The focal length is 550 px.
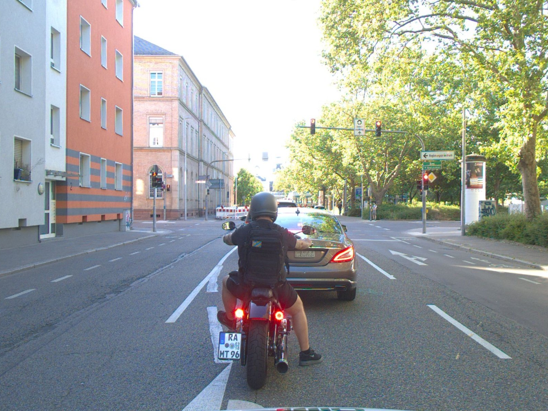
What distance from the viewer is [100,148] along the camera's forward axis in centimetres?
2607

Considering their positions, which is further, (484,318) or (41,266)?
(41,266)

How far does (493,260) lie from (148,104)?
38050 mm

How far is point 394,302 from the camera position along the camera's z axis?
869 centimetres

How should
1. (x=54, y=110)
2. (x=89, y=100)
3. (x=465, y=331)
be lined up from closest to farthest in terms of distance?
(x=465, y=331) < (x=54, y=110) < (x=89, y=100)

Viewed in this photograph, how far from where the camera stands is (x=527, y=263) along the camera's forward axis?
50.4ft

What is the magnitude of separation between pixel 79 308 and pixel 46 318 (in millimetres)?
727

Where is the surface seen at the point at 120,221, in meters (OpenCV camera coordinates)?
(-8.20, 0.81, 29.78)

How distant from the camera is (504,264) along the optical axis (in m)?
14.9

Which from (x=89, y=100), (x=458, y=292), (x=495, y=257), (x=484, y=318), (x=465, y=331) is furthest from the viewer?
(x=89, y=100)

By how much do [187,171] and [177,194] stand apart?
5824 mm

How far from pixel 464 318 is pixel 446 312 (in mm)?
353

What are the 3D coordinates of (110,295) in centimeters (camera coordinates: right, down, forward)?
(-282, 147, 963)

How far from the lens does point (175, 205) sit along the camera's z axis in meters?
48.4

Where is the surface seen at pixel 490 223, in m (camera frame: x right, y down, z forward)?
(9.39, 0.74, 23.65)

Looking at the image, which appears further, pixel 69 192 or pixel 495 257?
pixel 69 192

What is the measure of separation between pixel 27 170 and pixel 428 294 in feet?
48.0

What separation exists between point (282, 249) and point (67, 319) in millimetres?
4330

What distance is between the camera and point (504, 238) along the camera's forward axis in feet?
72.0

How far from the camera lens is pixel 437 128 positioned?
50.8m

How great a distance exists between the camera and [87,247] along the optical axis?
1930cm

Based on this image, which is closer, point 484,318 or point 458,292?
point 484,318

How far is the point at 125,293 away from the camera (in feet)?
31.9
